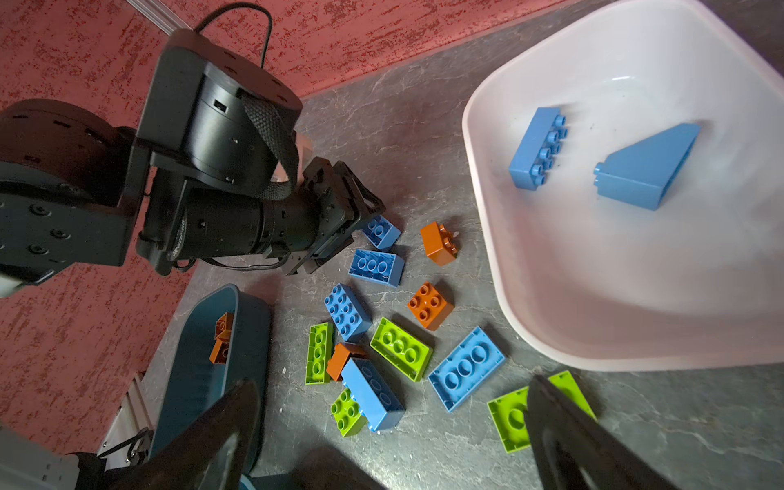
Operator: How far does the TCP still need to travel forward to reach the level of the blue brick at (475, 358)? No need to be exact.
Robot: Approx. 10 cm.
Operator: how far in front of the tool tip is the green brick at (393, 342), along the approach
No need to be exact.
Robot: Looks like 15 cm.
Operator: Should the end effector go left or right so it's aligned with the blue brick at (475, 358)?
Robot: Right.
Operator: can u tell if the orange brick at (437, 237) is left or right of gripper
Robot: Hmm, right.
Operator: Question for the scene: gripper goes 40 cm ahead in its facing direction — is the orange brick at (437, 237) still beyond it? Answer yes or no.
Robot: No.
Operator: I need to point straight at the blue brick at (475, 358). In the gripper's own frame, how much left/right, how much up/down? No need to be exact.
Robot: In the tool frame, pointing the fingers straight at the blue brick at (475, 358) calls for a shift of 8 cm right and 10 cm down.
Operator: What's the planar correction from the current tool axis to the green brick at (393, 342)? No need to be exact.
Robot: The sideways and vertical offset from the gripper's axis to the green brick at (393, 342) is 1 cm right and 13 cm down.
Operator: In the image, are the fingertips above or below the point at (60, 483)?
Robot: The fingertips appear above the point at (60, 483) in the image.
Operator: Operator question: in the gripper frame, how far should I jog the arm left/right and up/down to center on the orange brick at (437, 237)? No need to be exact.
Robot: Move the gripper 5 cm right and 4 cm down.
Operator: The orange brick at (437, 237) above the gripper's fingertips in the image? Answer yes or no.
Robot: Yes.
